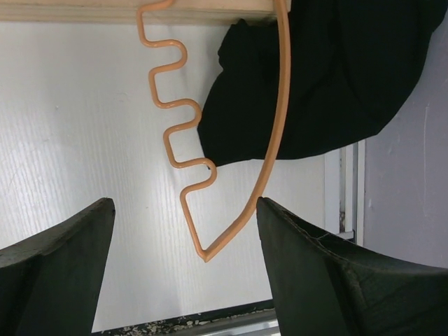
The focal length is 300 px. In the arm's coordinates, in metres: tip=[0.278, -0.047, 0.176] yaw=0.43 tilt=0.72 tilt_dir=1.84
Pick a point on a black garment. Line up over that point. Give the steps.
Black garment: pixel (360, 38)
Where the gripper would land: (162, 156)
Gap right in the image ≈ 0.186 m
Gap up in the image ≈ 0.115 m
Image right, in the arm's axes = (cos(yaw), sin(yaw)) = (cos(0.43), sin(0.43)) = (0.909, 0.417)
Image up, in the arm's axes = (-sin(yaw), cos(yaw)) = (-0.417, 0.909)
Move = gap right * image right + gap up * image up = 0.186 * (0.909, 0.417) + 0.115 * (-0.417, 0.909) = (0.121, 0.182) m
New position = tip + move = (0.278, -0.047) + (0.121, 0.182) = (0.399, 0.135) m
Distance to move = sqrt(0.121^2 + 0.182^2) = 0.219 m
Lined up already (within 0.02 m)? 0.219 >= 0.02, so no
